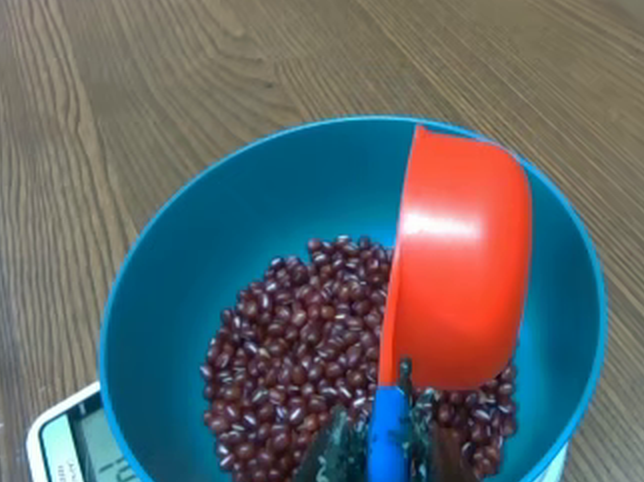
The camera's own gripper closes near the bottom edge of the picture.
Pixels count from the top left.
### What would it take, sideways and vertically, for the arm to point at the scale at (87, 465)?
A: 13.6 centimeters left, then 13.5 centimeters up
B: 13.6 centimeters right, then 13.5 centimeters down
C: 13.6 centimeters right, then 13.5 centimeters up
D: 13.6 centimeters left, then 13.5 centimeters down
D

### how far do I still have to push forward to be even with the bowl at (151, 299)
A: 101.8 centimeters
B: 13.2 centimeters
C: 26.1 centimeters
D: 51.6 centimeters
B

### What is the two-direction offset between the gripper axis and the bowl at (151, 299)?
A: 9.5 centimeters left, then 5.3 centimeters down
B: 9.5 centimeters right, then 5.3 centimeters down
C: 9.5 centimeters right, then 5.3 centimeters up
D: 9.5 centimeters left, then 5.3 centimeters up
A

